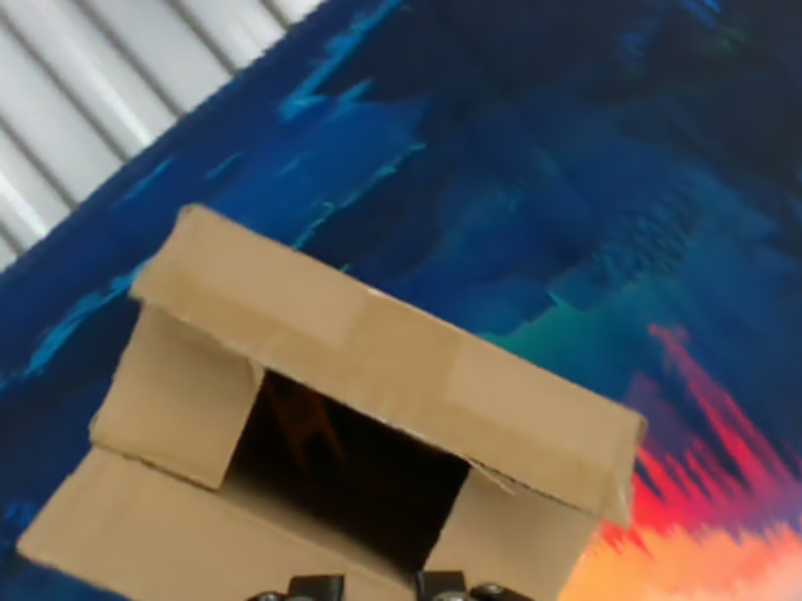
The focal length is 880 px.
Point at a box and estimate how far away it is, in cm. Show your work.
Position in the image: (289, 340)
Edges: (114, 382), (565, 582)
Apparent span = √((565 - 114)² + (582 - 382)²) = 493 px
True span ≈ 20.6 cm
Depth = focal length · true span / apparent span = 880 · 20.6 / 493 = 36.8 cm
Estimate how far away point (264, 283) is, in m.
0.346
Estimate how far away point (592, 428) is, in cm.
35.1
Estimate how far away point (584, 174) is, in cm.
50.1
